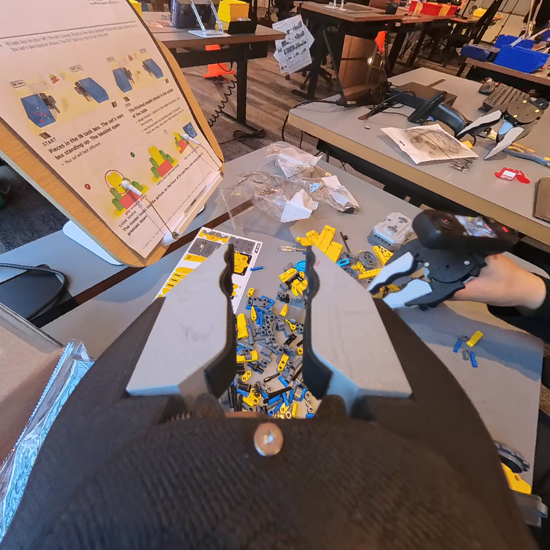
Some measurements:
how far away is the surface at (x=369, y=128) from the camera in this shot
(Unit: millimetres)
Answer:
About 703mm.
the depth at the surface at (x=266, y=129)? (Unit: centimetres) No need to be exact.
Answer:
Roughly 232cm.
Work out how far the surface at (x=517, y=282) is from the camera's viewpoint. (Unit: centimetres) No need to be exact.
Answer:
Its depth is about 31cm.
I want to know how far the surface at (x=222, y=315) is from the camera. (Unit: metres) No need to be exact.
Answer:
Approximately 0.08m.
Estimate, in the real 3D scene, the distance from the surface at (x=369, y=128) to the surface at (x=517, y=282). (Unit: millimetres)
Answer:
approx 590mm
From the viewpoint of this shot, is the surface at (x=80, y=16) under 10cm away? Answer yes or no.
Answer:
no
